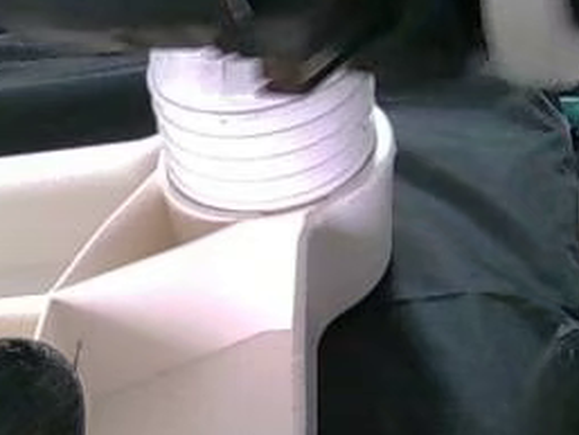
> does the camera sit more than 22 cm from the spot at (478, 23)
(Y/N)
N
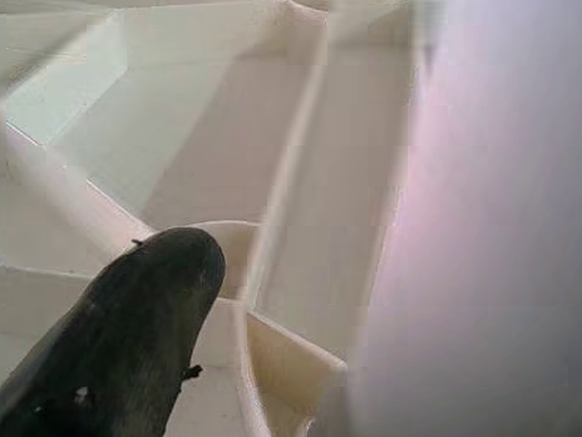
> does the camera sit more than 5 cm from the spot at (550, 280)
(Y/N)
Y
